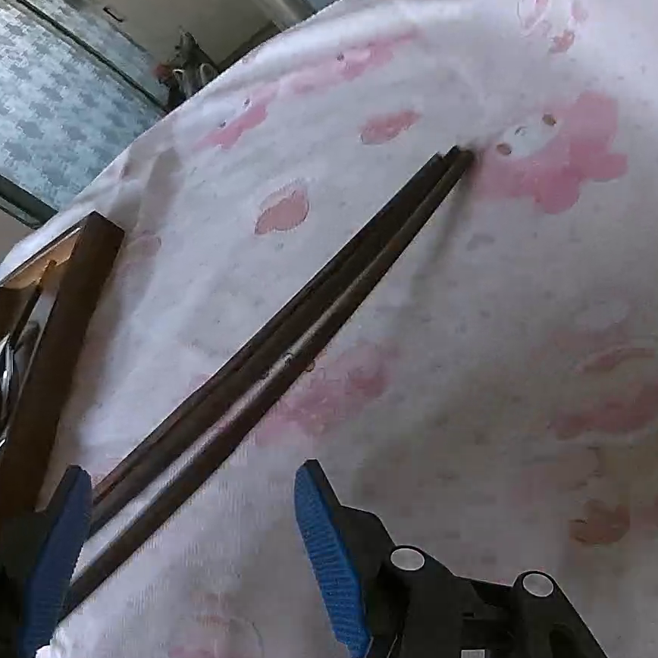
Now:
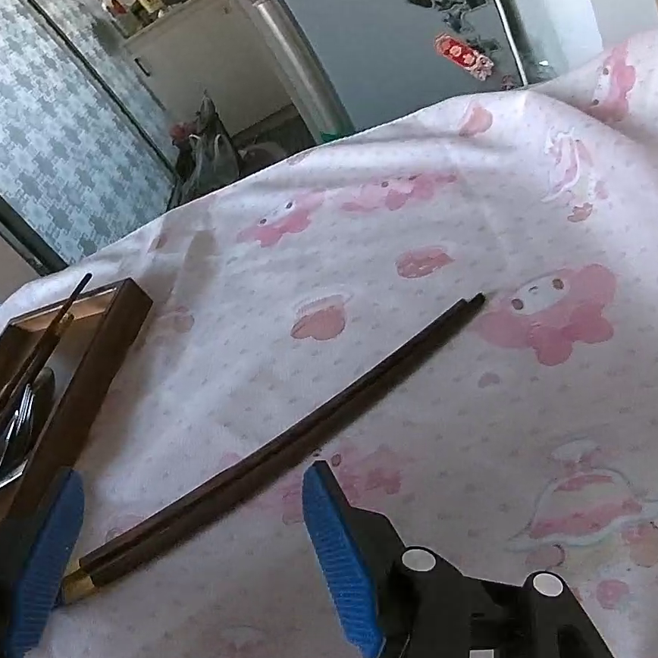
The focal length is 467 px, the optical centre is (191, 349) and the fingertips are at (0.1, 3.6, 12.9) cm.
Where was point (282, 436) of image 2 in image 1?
[248, 344]
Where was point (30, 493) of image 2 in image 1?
[16, 452]
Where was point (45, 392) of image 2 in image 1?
[28, 347]
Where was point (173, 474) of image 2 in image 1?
[144, 408]
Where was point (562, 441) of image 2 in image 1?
[582, 307]
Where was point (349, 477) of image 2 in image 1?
[326, 382]
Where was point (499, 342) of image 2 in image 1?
[487, 195]
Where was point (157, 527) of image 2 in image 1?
[131, 467]
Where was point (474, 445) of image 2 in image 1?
[472, 324]
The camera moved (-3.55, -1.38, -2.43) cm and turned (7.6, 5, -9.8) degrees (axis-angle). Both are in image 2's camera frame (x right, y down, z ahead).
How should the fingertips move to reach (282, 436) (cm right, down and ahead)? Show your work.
Match in image 1: (248, 344)
Lens distortion: small
Corrected for the turn = (248, 344) rotated by (-7.6, -5, 9.8) degrees = (202, 412)
Shift in x = 202 − 282 = -80 px
Pixels from centre = 202 − 191 = 11 px
Depth = (focal length × move right − pixels from centre × move ahead) / shift = (467 × (-3.55) − 11 × (-2.43)) / (-80) = (-1657.85 − (-26.73)) / (-80) = -1631.12 / (-80) = 20.4 cm
Right of the camera ≈ 4.1 cm
Down from the camera ≈ 3.9 cm
From the fingertips = (right, down, depth) − fingertips = (4.1, 3.9, 20.4) − (0.1, 3.6, 12.9) = (4.0, 0.3, 7.5) cm
Between the fingers? no
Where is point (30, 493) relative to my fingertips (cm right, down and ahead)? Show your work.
Match in image 1: (16, 452)
Lens distortion: significant, but it mostly cancels in the depth
Corrected for the turn = (16, 452) rotated by (-7.6, -5, 9.8) degrees = (-61, 487)
Shift in x = -61 − 30 = -91 px
Pixels from centre = -61 − 191 = -252 px
Depth = (focal length × move right − pixels from centre × move ahead) / shift = (467 × (-3.55) − (-252) × (-2.43)) / (-91) = (-1657.85 − 612.36) / (-91) = -2270.21 / (-91) = 24.9 cm
Right of the camera ≈ -9.3 cm
Down from the camera ≈ 8.3 cm
From the fingertips = (right, down, depth) − fingertips = (-9.3, 8.3, 24.9) − (0.1, 3.6, 12.9) = (-9.4, 4.7, 12.0) cm
Between the fingers? no
